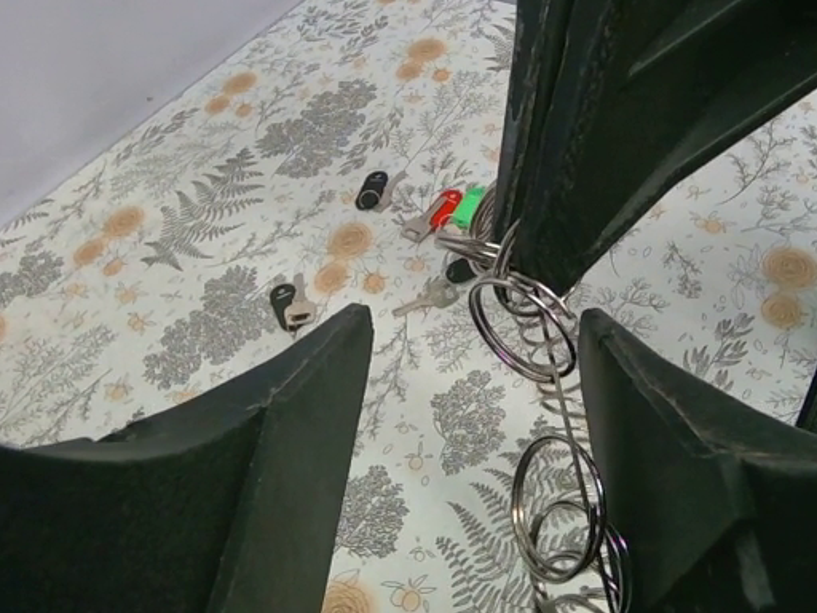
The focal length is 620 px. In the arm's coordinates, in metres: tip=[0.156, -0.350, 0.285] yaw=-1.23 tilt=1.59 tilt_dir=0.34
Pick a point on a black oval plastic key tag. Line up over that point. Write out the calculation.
Black oval plastic key tag: pixel (371, 192)
Going straight down, the gripper lands at: (524, 588)
Offset right in the image ≈ -0.126 m
Offset up in the image ≈ 0.325 m
Image right, in the arm's axes = (cos(yaw), sin(yaw)) = (cos(-1.23), sin(-1.23)) = (0.334, -0.942)
Image up, in the arm's axes = (-sin(yaw), cos(yaw)) = (0.942, 0.334)
Move = offset right · image right + offset up · image up = -0.126 · (0.334, -0.942) + 0.325 · (0.942, 0.334) = (0.264, 0.227) m
New position = tip + move = (0.156, -0.350) + (0.264, 0.227) = (0.420, -0.123) m
Length of the move = √(0.264² + 0.227²) = 0.348 m
Lined up already (within 0.02 m)? 0.348 ≥ 0.02, so no
